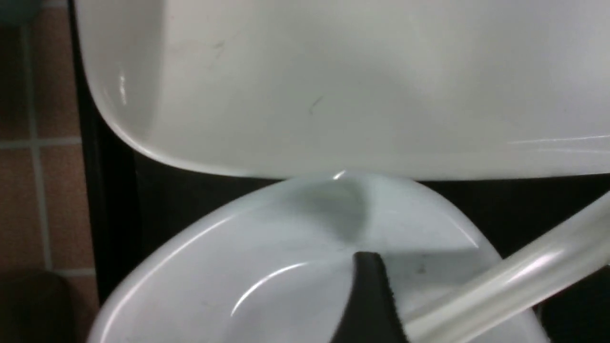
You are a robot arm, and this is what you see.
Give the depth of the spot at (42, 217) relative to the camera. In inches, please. Its depth is about 5.7 in.
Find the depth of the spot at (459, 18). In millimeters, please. The camera is 130 mm from the spot at (459, 18).
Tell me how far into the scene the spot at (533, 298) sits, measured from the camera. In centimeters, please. Approximately 13.4 cm.
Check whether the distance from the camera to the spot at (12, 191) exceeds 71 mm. Yes
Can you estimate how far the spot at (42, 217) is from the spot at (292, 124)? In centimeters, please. Looks like 9.0 cm.
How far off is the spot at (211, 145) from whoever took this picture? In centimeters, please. Approximately 13.4 cm.
